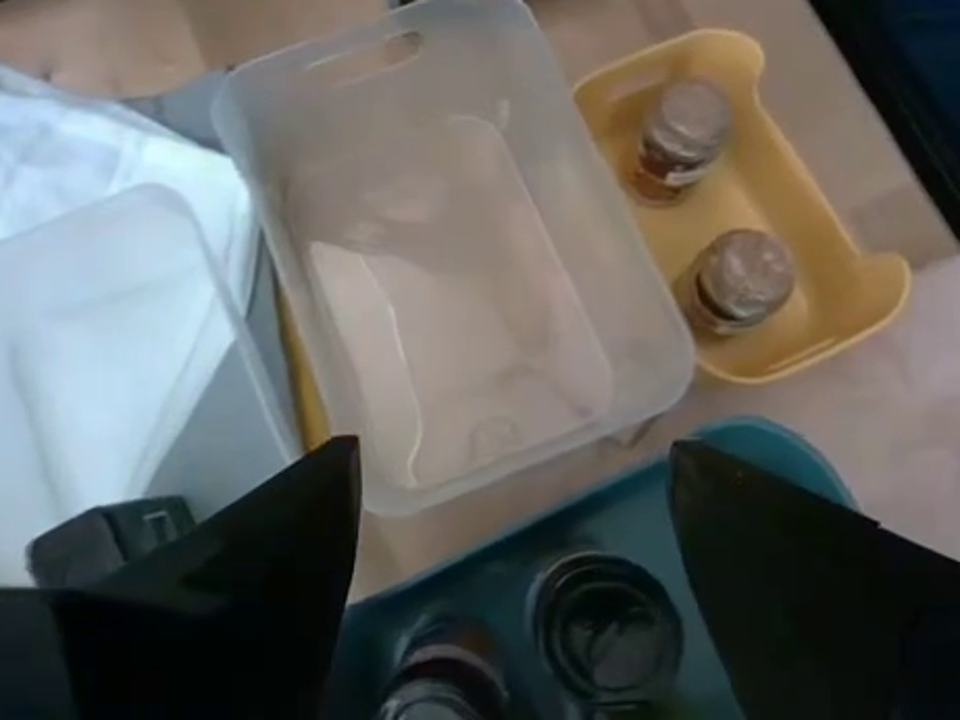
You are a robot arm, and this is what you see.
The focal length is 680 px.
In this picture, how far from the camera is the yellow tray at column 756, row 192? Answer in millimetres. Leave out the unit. 339
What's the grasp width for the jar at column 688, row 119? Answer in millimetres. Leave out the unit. 35
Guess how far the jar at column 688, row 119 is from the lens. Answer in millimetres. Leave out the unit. 290
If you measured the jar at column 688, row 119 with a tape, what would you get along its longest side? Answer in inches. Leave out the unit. 2.4
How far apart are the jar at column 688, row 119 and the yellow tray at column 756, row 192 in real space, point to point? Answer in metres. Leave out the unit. 0.075
